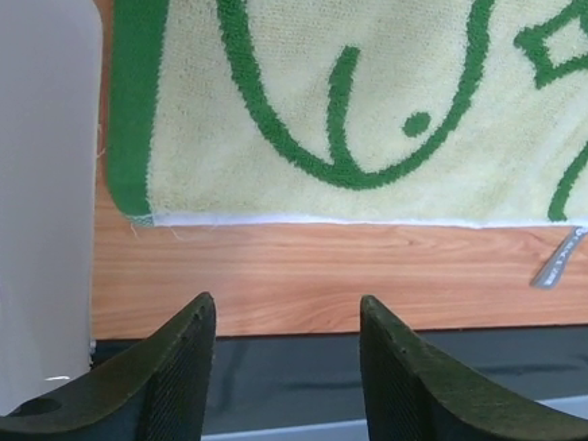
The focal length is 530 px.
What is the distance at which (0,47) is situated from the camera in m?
0.143

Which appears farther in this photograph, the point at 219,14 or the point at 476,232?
the point at 476,232

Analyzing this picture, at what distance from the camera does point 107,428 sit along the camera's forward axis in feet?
0.200

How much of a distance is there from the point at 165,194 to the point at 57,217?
0.131 ft

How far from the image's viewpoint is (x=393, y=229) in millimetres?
252

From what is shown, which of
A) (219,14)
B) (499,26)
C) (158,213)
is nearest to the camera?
(219,14)

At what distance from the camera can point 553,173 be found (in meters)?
0.248

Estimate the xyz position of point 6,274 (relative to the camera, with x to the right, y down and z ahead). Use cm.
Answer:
(-11.3, 2.1, 20.3)

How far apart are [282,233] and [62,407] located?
0.170 metres

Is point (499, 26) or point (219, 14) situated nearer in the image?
point (219, 14)

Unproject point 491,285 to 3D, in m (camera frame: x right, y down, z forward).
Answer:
(0.118, 0.039, 0.313)

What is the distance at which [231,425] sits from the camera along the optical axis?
1.200 feet

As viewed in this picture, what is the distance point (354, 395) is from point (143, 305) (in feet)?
0.620

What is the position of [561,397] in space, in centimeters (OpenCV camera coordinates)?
(24.9, 16.4, 48.3)

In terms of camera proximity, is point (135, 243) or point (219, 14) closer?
point (219, 14)

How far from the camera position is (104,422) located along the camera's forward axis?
0.061m

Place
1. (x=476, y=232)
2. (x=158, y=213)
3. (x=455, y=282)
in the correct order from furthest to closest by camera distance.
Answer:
(x=455, y=282) > (x=476, y=232) > (x=158, y=213)

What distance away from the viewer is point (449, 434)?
0.063 meters

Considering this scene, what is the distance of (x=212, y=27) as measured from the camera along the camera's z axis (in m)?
0.160

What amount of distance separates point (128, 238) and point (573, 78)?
19.0cm

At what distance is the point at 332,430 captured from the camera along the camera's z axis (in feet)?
1.361

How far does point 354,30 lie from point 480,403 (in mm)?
131

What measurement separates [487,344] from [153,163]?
0.280m
